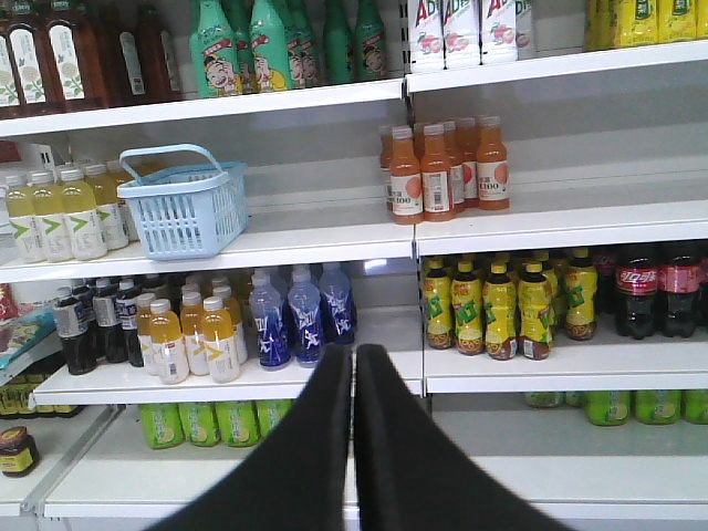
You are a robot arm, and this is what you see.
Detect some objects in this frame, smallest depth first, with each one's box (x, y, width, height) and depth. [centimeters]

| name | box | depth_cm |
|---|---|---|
| green glass bottle | [250, 0, 44, 93] | 98.6 |
| green glass bottle | [190, 0, 53, 97] | 98.7 |
| blue plastic basket | [117, 144, 131, 116] | 102.2 |
| green glass bottle | [221, 0, 36, 94] | 103.3 |
| brown glass bottle | [46, 0, 62, 112] | 104.6 |
| brown glass bottle | [8, 0, 56, 115] | 106.3 |
| orange juice bottle | [420, 124, 35, 97] | 109.3 |
| orange juice bottle | [391, 126, 33, 99] | 110.2 |
| orange juice bottle | [477, 116, 33, 94] | 113.9 |
| orange juice bottle | [444, 121, 21, 93] | 114.2 |
| yellow juice bottle | [201, 296, 40, 87] | 115.4 |
| green glass bottle | [289, 0, 31, 87] | 115.5 |
| orange juice bottle | [457, 117, 22, 91] | 117.3 |
| yellow juice bottle | [180, 291, 29, 84] | 119.1 |
| green glass bottle | [354, 0, 33, 82] | 119.2 |
| brown glass bottle | [135, 3, 46, 100] | 125.8 |
| green can | [216, 400, 44, 47] | 134.2 |
| green can | [178, 403, 42, 44] | 137.2 |
| green can | [138, 404, 47, 45] | 137.9 |

